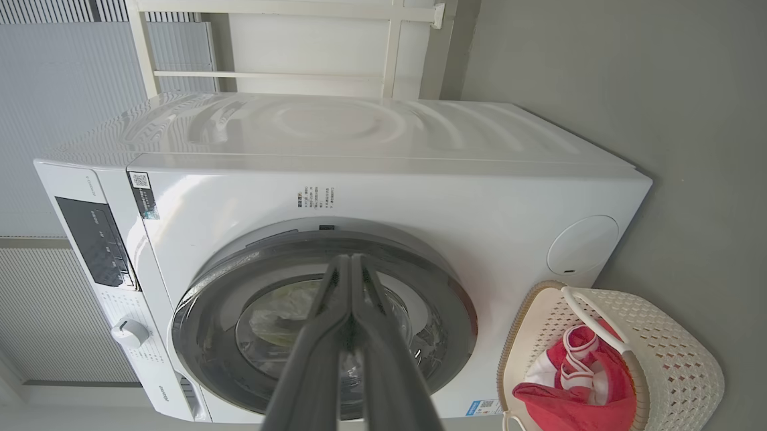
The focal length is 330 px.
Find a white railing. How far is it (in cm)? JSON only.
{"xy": [398, 13], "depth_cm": 93.8}
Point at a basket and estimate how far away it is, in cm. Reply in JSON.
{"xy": [676, 371], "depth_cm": 32.0}
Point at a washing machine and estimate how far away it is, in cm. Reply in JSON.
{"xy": [223, 187], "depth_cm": 38.7}
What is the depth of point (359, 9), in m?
0.936
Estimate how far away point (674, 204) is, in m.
0.383
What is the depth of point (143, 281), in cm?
47.6
